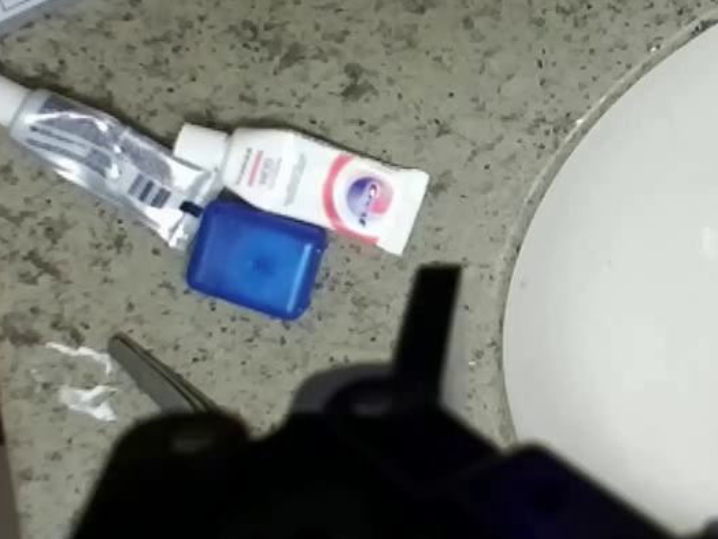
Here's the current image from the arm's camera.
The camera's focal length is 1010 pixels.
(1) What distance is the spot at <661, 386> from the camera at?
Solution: The spot at <661, 386> sits about 44.1 cm away.
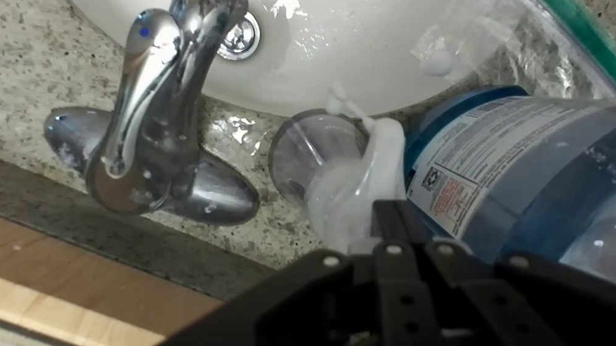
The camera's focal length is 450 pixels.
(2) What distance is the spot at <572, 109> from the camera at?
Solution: The spot at <572, 109> sits about 21.0 cm away.
